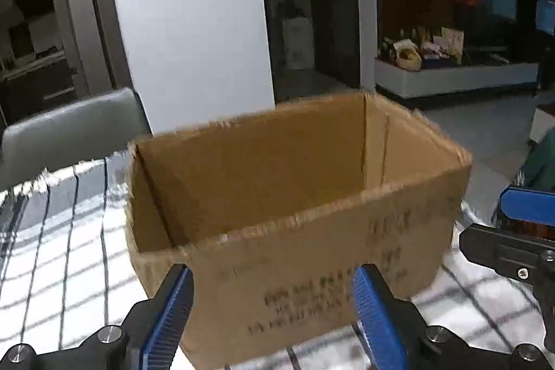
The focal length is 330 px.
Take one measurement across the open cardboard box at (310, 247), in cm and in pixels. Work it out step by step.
Physical span: about 20.5 cm
Opposite edges: (275, 107), (331, 331)
Apparent span = sqrt((331 - 275)^2 + (331 - 107)^2) = 231 px
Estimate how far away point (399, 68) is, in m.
2.111
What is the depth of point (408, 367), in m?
0.067
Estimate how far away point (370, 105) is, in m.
0.316
